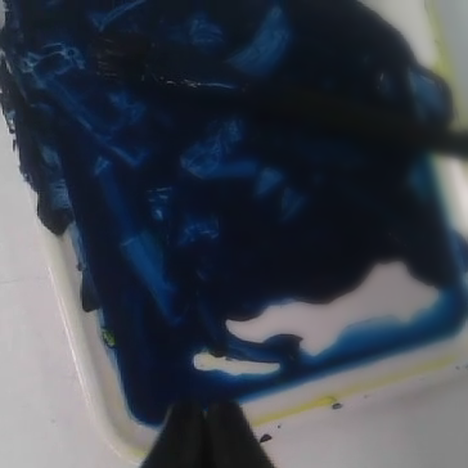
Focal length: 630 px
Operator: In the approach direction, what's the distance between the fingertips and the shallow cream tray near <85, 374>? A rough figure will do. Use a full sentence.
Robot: The fingertips would draw even with the shallow cream tray near <85, 374> after a forward move of 13 centimetres.
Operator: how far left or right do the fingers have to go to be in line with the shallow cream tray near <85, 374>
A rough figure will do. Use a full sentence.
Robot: The side offset from the fingertips to the shallow cream tray near <85, 374> works out to 5 centimetres left.
